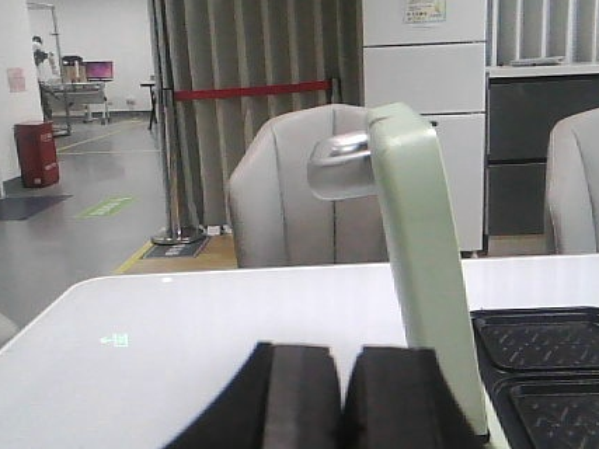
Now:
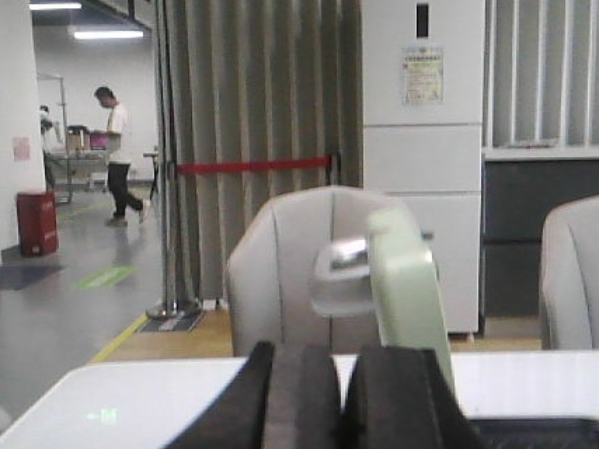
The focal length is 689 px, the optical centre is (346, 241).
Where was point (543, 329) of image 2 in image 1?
[548, 239]
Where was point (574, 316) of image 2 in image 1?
[579, 226]
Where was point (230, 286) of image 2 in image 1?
[232, 206]
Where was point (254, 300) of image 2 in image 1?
[257, 219]
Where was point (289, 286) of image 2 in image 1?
[292, 204]
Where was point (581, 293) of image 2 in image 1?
[587, 204]
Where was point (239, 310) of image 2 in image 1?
[241, 229]
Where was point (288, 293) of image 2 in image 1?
[290, 212]
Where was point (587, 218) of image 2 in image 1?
[594, 127]
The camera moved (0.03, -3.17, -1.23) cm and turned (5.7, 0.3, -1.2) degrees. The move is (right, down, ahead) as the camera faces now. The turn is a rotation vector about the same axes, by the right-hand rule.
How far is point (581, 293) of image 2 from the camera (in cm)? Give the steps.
Match in image 1: (587, 204)
Lens distortion: small
Corrected for the turn = (587, 204) rotated by (-5.7, -0.3, 1.2) degrees = (583, 278)
Disparity in y = 278 - 293 = -15 px
Pixels from centre = 278 - 241 = 37 px
Depth = (focal length × move down - pixels from centre × move ahead) / disparity = (689 × (-3.17) - 37 × (-1.23)) / (-15) = (-2184.13 - (-45.51)) / (-15) = -2138.62 / (-15) = 142.6 cm
